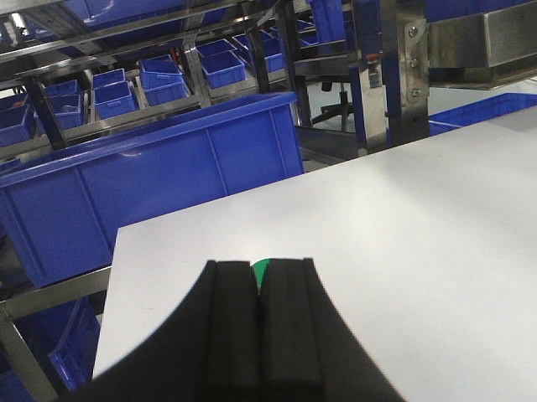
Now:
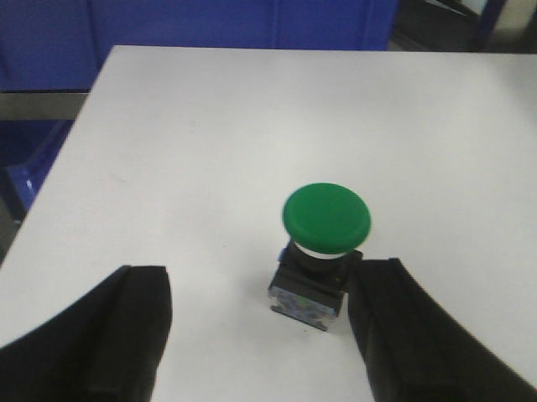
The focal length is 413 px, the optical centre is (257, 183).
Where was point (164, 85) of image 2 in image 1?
[159, 243]
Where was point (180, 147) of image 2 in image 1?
[181, 277]
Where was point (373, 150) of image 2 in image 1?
[305, 238]
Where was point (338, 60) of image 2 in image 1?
[272, 190]
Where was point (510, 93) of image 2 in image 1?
[386, 176]
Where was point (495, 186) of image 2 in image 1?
[383, 235]
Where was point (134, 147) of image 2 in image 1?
[151, 287]
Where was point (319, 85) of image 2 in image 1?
[262, 209]
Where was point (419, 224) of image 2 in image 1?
[340, 272]
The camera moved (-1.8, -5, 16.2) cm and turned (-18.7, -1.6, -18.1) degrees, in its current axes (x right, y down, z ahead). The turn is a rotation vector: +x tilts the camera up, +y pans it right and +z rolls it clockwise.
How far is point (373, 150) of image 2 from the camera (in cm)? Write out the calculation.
Same point in image 1: (305, 238)
Lens distortion: small
Without the rotation = (305, 238) rotated by (18.7, 1.6, 18.1) degrees = (319, 118)
Disparity in x = 319 - 373 = -54 px
Pixels from centre = 319 - 257 = 62 px
Depth = (focal length * move right - pixels from centre * move ahead) / disparity = (413 * (-1.8) - 62 * 16.2) / (-54) = (-743.4 - 1004.4) / (-54) = -1747.8 / (-54) = 32.4 cm
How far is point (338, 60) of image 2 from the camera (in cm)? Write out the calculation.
Same point in image 1: (272, 190)
Lens distortion: small
Without the rotation = (272, 190) rotated by (18.7, 1.6, 18.1) degrees = (303, 60)
Disparity in x = 303 - 338 = -35 px
Pixels from centre = 303 - 257 = 46 px
Depth = (focal length * move right - pixels from centre * move ahead) / disparity = (413 * (-1.8) - 46 * 16.2) / (-35) = (-743.4 - 745.2) / (-35) = -1488.6 / (-35) = 42.5 cm
